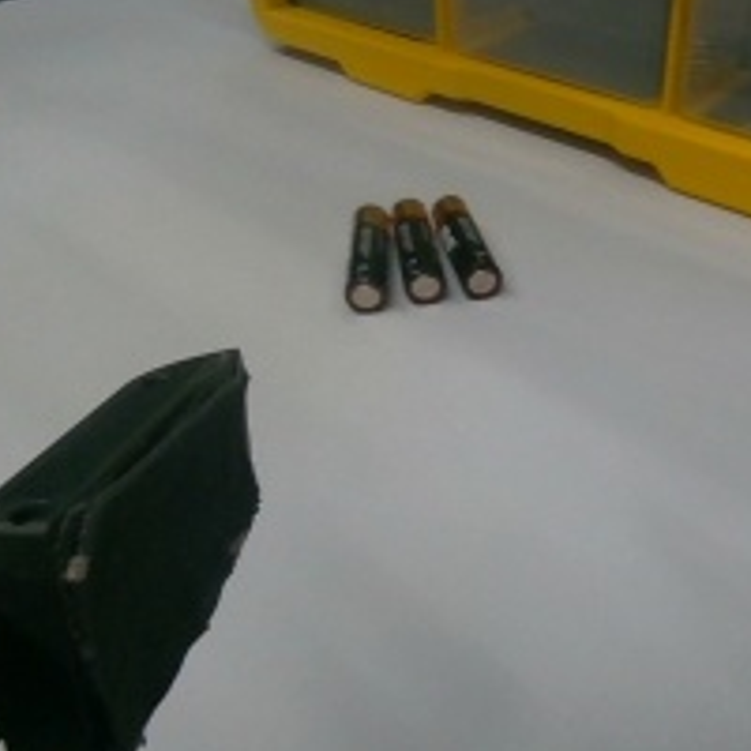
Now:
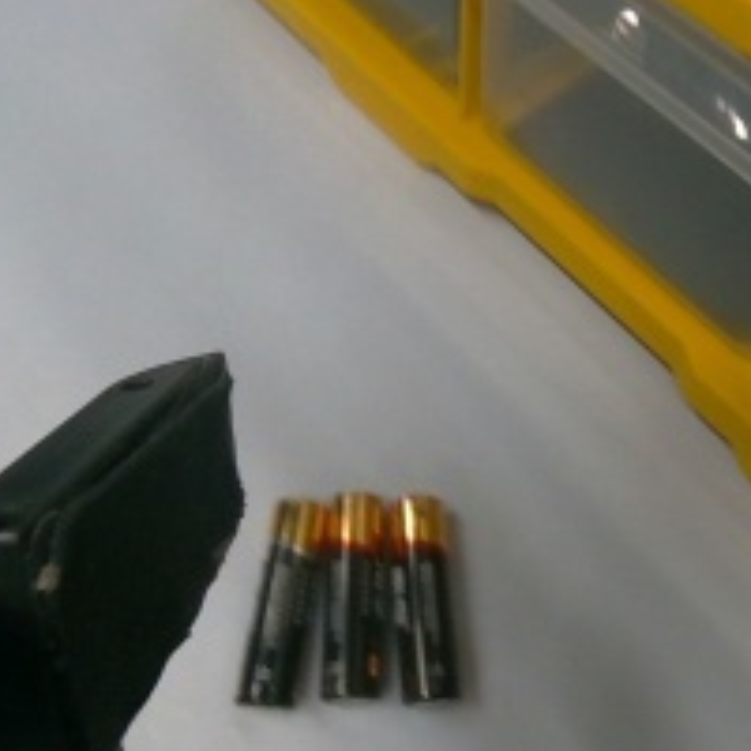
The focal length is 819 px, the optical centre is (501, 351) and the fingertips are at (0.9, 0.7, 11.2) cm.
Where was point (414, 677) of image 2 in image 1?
[470, 282]
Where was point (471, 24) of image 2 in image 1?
out of view
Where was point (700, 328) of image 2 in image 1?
[625, 105]
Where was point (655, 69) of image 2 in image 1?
out of view
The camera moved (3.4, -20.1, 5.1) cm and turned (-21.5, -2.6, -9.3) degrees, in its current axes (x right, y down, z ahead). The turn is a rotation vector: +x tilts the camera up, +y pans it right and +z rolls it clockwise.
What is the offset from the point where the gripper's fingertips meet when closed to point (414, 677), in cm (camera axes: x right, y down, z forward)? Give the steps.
Match in image 1: (470, 282)
Lens distortion: small
With the camera's turn undone = (470, 282) rotated by (21.5, 2.6, 9.3) degrees = (546, -54)
Shift in y = -54 - 677 = -731 px
Pixels from centre = -54 - 351 = -405 px
Depth = (focal length * move down - pixels from centre * move ahead) / shift = (819 * (-20.1) - (-405) * 5.1) / (-731) = (-16461.9 - (-2065.5)) / (-731) = -14396.4 / (-731) = 19.7 cm
Right of the camera = (x - centre x) * depth / focal length = (414 - 501) * 19.7 / 819 = -2.1 cm
Down from the camera = (y - centre y) * depth / focal length = (677 - 351) * 19.7 / 819 = 7.8 cm
From the fingertips = (right, down, depth) - fingertips = (-2.1, 7.8, 19.7) - (0.9, 0.7, 11.2) = (-3.0, 7.1, 8.5) cm
Between the fingers? no
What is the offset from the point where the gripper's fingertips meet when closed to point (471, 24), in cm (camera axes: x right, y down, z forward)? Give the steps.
Match in image 1: out of view, so can't triangulate
Estimated depth ≈ 22.4 cm
Right of the camera = (x - centre x) * depth / focal length = (471 - 501) * 22.4 / 819 = -0.8 cm
Down from the camera = (y - centre y) * depth / focal length = (24 - 351) * 22.4 / 819 = -8.9 cm
From the fingertips = (right, down, depth) - fingertips = (-0.8, -8.9, 22.4) - (0.9, 0.7, 11.2) = (-1.7, -9.6, 11.2) cm
Between the fingers? no
